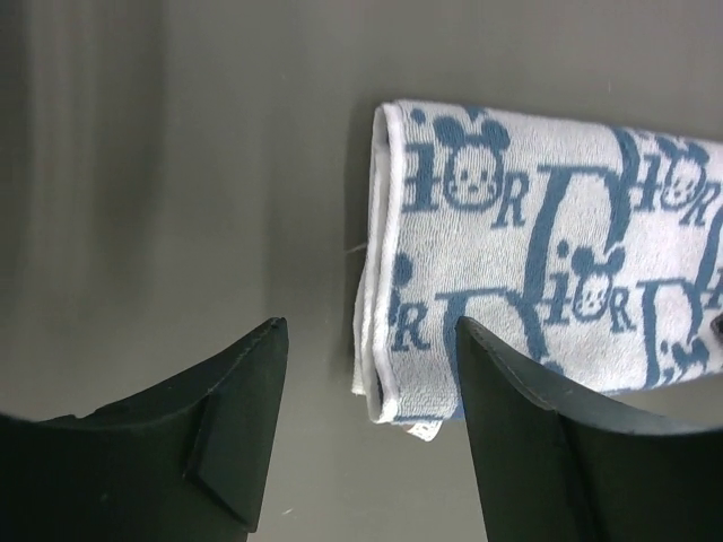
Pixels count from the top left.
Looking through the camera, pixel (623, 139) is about 19.5 centimeters away.
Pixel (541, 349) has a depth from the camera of 20.2 centimeters.
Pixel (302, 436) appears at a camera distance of 19.9 centimeters.
